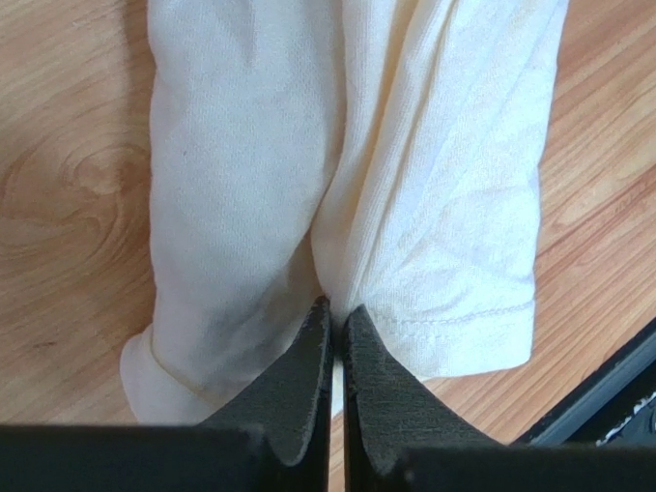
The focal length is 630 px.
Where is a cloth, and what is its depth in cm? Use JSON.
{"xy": [355, 128], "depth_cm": 13.3}
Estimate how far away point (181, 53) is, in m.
0.12
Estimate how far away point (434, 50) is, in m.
0.13
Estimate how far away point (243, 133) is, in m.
0.13
